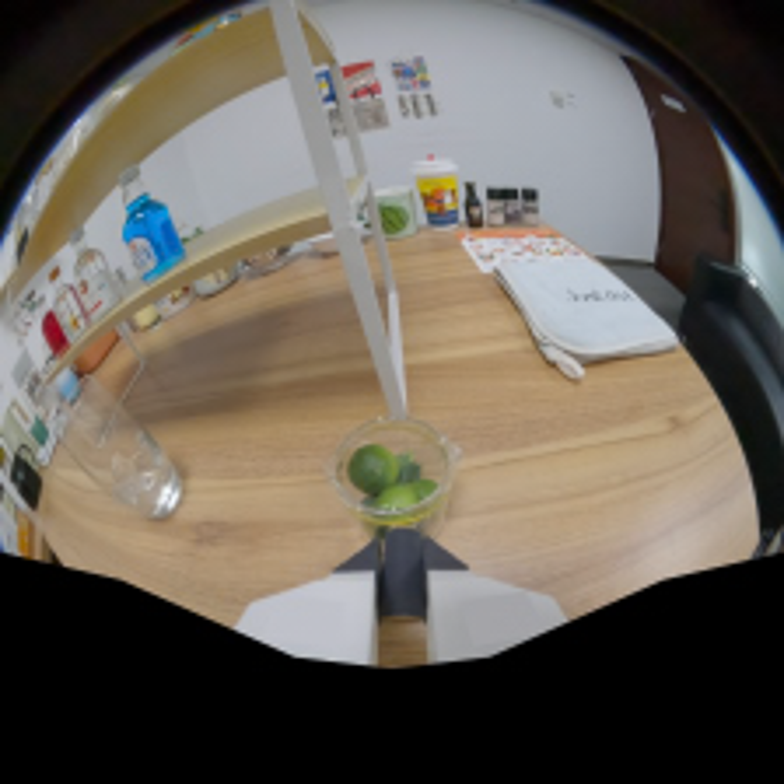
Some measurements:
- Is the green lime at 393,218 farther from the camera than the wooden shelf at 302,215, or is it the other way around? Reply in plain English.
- Between the green lime at 393,218 and the wooden shelf at 302,215, the greater distance from the camera belongs to the green lime.
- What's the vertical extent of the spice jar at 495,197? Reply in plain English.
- The spice jar at 495,197 rises 70 millimetres from the table.
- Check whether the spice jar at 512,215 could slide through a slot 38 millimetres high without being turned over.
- No
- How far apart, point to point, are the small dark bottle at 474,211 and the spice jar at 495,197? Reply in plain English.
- The Euclidean distance from the small dark bottle at 474,211 to the spice jar at 495,197 measures 54 millimetres.
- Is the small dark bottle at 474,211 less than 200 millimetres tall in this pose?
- Yes
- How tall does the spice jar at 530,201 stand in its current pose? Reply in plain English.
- In this pose, the height of the spice jar at 530,201 is 70 millimetres.
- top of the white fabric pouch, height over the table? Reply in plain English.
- Measured up from the table, the highest point of the white fabric pouch is at 21 millimetres.
